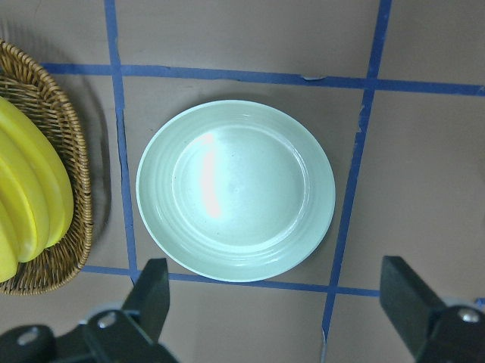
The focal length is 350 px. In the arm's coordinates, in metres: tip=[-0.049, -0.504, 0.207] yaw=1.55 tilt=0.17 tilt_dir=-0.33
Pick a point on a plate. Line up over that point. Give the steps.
Plate: at (236, 184)
Spot straight below the gripper: (274, 146)
Gap right in the image ~ -0.039 m
Gap up in the image ~ -0.042 m
Image right, in the arm's axes = (cos(yaw), sin(yaw)) = (cos(1.55), sin(1.55)) = (0.021, 1.000)
Image up, in the arm's axes = (-sin(yaw), cos(yaw)) = (-1.000, 0.021)
Move = gap right * image right + gap up * image up = -0.039 * (0.021, 1.000) + (-0.042) * (-1.000, 0.021) = (0.041, -0.040) m
New position = tip + move = (-0.049, -0.504) + (0.041, -0.040) = (-0.008, -0.544) m
Length of the move = sqrt(0.041**2 + (-0.040)**2) = 0.057 m
Already lined up (within 0.02 m)? 0.057 >= 0.02, so no
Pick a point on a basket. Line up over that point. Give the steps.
Basket: at (27, 86)
Spot straight below the gripper: (274, 146)
Gap right in the image ~ -0.235 m
Gap up in the image ~ 0.060 m
Image right, in the arm's axes = (cos(yaw), sin(yaw)) = (cos(1.55), sin(1.55)) = (0.021, 1.000)
Image up, in the arm's axes = (-sin(yaw), cos(yaw)) = (-1.000, 0.021)
Move = gap right * image right + gap up * image up = -0.235 * (0.021, 1.000) + 0.060 * (-1.000, 0.021) = (-0.065, -0.234) m
New position = tip + move = (-0.049, -0.504) + (-0.065, -0.234) = (-0.114, -0.738) m
Length of the move = sqrt((-0.065)**2 + (-0.234)**2) = 0.243 m
Already lined up (within 0.02 m)? 0.243 >= 0.02, so no
